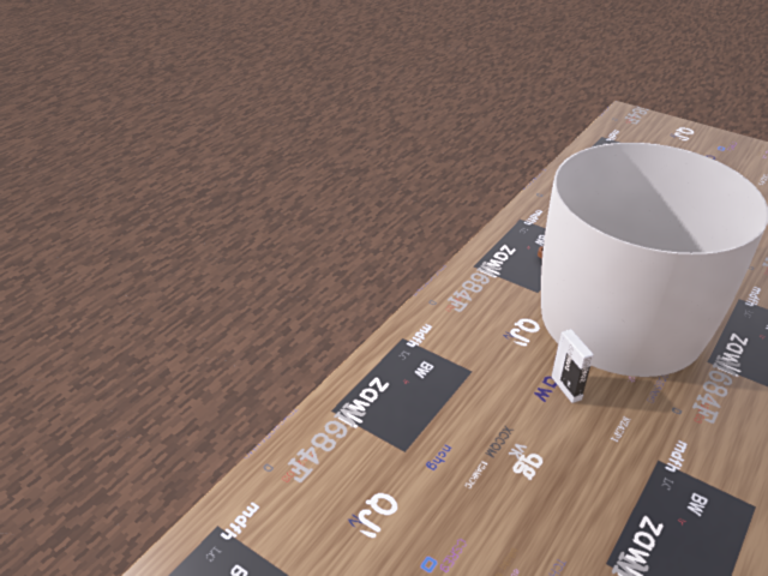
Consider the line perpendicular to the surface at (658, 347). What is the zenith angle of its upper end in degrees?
84 degrees
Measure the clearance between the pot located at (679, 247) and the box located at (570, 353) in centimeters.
2.5 centimeters
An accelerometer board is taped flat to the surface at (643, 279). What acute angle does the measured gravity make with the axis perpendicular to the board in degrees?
89 degrees
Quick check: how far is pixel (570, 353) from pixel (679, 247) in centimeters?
24.1 centimeters
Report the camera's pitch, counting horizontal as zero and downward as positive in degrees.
39 degrees
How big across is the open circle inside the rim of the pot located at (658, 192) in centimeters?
20.3 centimeters
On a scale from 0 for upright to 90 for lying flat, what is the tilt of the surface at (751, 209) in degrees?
0 degrees
